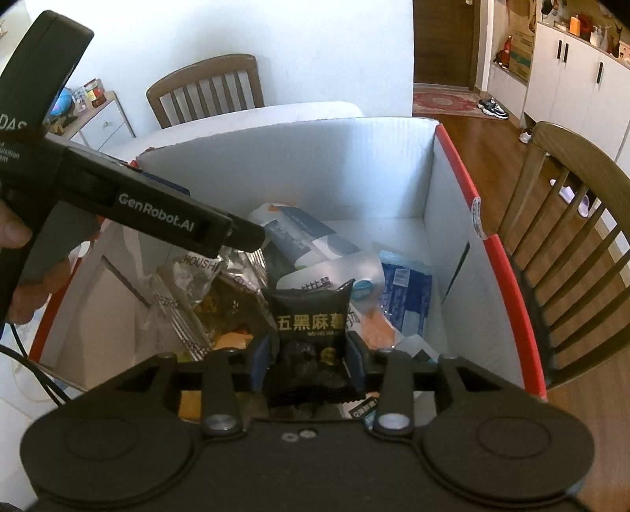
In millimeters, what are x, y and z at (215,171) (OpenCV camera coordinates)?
(-84, -90, 249)

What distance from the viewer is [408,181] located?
0.245 meters

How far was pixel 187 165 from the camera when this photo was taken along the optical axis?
243 mm

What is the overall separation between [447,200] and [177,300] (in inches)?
7.95

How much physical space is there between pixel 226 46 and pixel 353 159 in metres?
1.052

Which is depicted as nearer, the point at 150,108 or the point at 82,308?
the point at 82,308

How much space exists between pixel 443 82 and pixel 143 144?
2.777 m

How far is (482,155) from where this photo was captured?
5.095ft

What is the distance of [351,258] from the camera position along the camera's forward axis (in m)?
0.194

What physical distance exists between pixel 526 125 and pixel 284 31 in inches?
78.49

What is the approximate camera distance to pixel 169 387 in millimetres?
69

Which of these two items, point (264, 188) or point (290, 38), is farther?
point (290, 38)

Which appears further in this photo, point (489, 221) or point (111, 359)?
point (489, 221)

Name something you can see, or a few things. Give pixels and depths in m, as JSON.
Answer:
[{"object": "box", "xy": [449, 221], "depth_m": 0.192}]

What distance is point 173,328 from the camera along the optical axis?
19.0 cm

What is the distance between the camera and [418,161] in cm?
22.6

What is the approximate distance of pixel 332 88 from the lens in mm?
1024

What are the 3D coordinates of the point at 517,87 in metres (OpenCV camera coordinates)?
(1.668, -1.453, 1.546)
